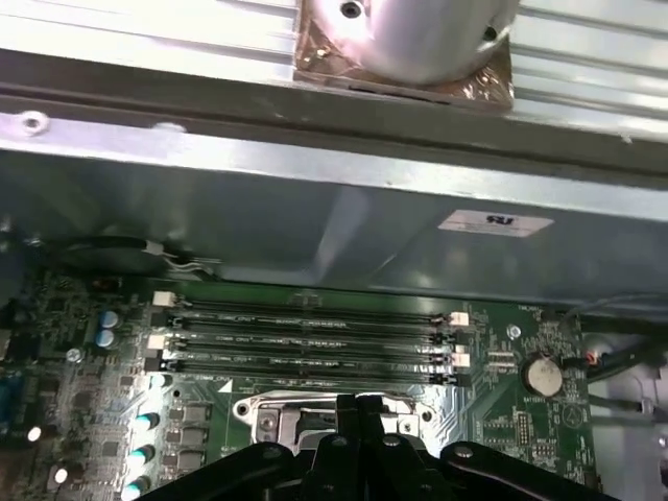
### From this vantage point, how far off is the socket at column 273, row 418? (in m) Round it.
Roughly 0.20 meters.

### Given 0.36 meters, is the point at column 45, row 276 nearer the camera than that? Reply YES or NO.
YES.

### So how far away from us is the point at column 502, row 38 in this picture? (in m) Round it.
Roughly 0.28 meters.

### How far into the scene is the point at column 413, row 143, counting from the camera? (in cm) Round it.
Roughly 8 centimeters.

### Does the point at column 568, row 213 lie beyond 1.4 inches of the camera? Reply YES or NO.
YES.

